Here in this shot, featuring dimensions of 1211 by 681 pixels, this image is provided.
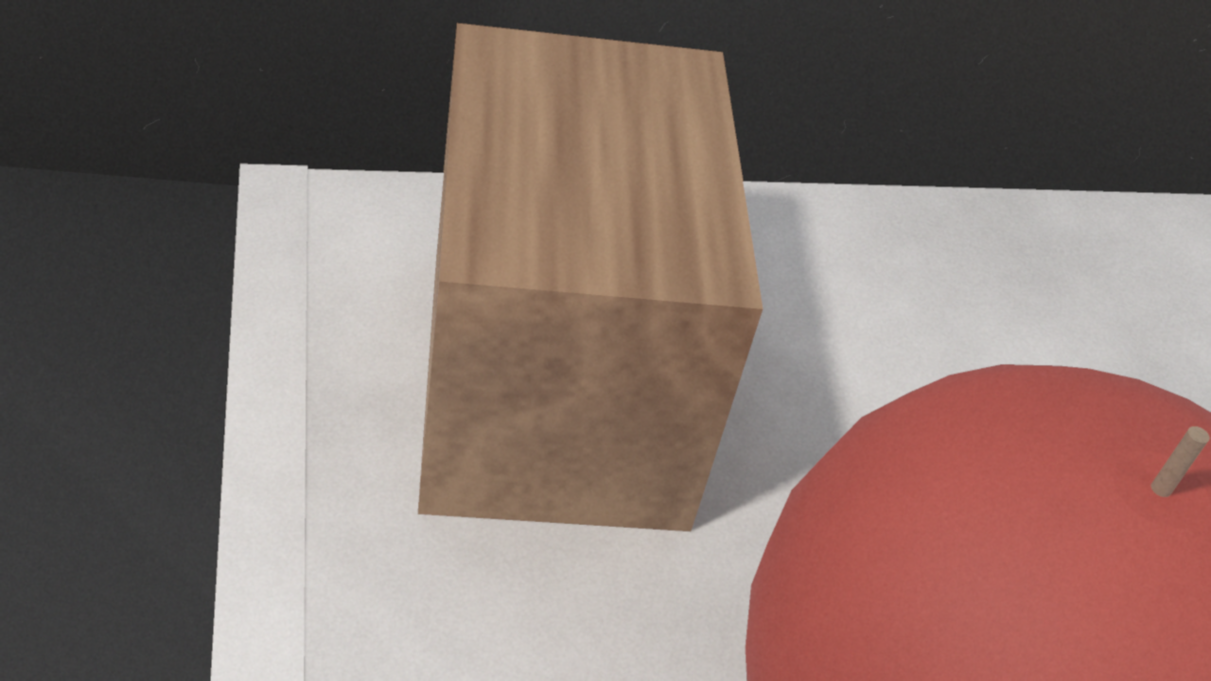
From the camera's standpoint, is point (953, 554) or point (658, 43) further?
point (658, 43)

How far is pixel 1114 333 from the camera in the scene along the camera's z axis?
308mm

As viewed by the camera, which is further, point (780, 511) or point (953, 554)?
point (780, 511)

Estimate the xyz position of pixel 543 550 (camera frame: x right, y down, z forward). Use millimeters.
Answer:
(-11, 36, 246)

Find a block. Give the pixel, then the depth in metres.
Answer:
(585, 283), 0.211 metres

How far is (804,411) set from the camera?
0.912 ft

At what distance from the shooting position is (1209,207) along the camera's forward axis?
0.35 m

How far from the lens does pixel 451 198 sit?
0.22 m

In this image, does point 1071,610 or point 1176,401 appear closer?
point 1071,610

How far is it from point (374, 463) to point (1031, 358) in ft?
0.46

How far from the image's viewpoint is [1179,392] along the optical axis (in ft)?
0.98

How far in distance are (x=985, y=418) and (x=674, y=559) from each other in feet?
0.27

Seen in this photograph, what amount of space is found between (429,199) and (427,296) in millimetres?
30

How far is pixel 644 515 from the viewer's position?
0.25 m

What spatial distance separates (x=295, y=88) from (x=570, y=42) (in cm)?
36.5

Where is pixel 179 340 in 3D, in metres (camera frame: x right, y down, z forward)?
(-0.169, 0.000, 0.562)

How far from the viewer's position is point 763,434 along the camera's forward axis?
0.27 meters

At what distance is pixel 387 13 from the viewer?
57.0 centimetres
